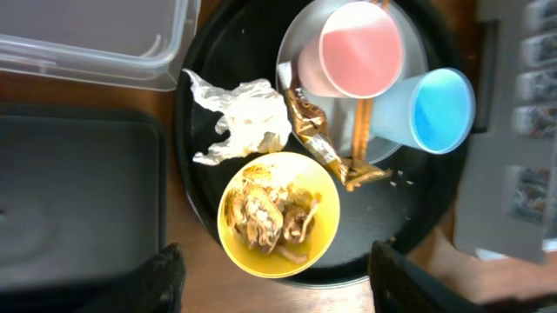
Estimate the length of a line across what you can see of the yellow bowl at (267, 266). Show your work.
Real size ≈ 11.9 cm
Edges: (218, 215), (338, 215)
Size in pixels = 338 - 218 = 120 px
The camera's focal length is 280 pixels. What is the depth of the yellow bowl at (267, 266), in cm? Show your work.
Depth = focal length × real size / size in pixels = 280 × 11.9 / 120 = 27.8 cm
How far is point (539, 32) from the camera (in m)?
0.325
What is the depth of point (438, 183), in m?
0.379
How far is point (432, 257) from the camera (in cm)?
39.9
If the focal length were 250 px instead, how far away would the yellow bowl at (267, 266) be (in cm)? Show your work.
Depth = focal length × real size / size in pixels = 250 × 11.9 / 120 = 24.8 cm
